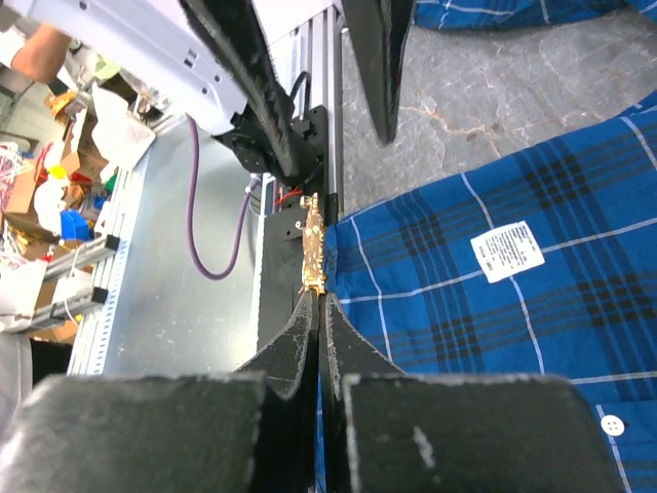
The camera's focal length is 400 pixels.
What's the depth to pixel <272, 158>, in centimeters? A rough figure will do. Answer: Approximately 45 cm.
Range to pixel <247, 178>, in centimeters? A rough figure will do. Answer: Approximately 62 cm.
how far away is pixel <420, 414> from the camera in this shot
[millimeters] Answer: Approximately 32 mm.
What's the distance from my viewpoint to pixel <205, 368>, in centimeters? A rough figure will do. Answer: Approximately 52 cm.
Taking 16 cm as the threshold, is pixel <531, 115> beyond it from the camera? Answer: Yep.
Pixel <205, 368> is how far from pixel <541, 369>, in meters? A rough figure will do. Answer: Approximately 0.39 m.
